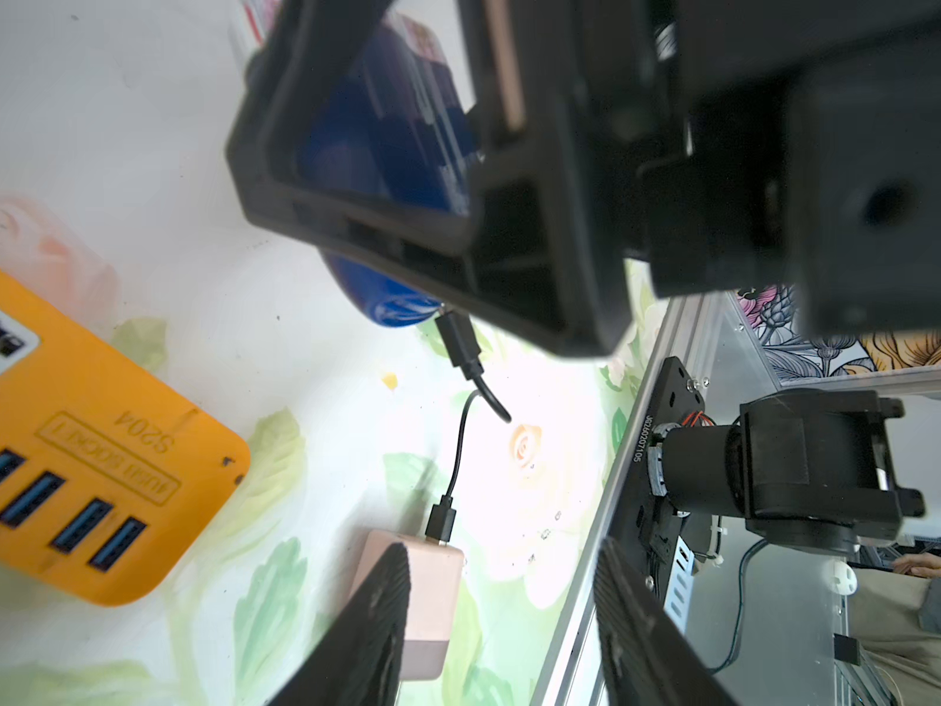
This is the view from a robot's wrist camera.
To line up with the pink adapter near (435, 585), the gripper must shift left.
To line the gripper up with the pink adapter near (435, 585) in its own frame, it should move 2.9 centimeters to the left and 7.0 centimeters down.
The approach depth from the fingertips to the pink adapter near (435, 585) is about 4.1 centimeters.
